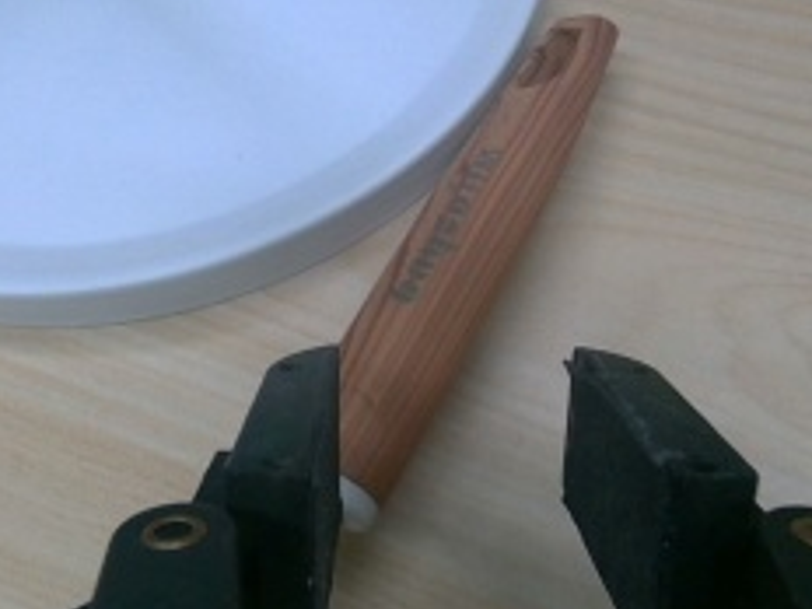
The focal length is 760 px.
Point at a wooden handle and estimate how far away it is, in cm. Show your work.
Pixel: (411, 334)
Endpoints: (416, 219), (506, 268)
Size in the image = √((506 - 416)² + (268 - 219)²) = 102 px
Physical size ≈ 1.9 cm
Depth = focal length · physical size / size in the image = 760 · 1.9 / 102 = 14.2 cm
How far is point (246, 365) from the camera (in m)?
0.149
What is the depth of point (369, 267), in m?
0.157
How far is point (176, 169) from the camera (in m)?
0.158
